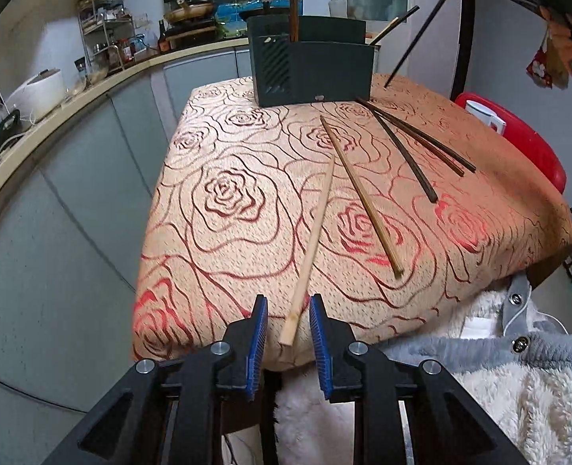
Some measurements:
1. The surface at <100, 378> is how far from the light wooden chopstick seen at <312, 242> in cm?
63.5 cm.
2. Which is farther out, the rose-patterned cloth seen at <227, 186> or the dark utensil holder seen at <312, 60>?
The dark utensil holder.
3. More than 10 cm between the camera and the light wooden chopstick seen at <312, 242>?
Yes.
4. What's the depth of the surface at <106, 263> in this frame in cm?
56.1 cm.
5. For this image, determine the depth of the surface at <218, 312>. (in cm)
14.0 cm.
